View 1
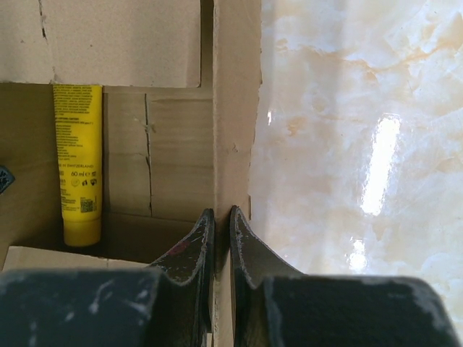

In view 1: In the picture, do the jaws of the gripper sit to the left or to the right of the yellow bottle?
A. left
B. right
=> B
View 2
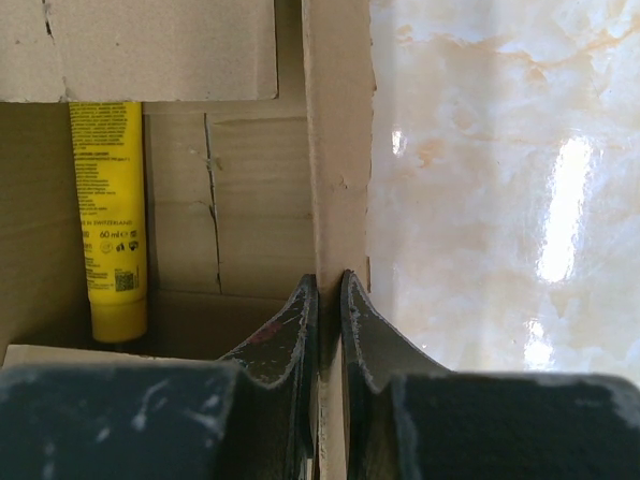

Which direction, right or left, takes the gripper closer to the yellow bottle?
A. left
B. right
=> A
